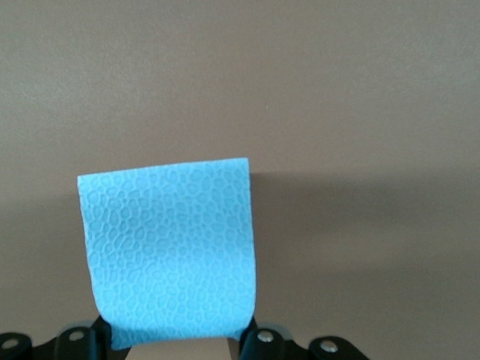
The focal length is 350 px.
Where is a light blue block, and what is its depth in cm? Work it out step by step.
Position in the image: (169, 233)
Edges: (162, 166), (178, 338)
Apparent size = √((178 − 162)² + (338 − 166)²) = 173 px
Actual size ≈ 6.0 cm
Distance = focal length × actual size ÷ apparent size = 350 × 6.0 ÷ 173 = 12.1 cm
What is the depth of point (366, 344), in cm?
22.1
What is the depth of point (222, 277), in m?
0.12
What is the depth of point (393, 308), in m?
0.22
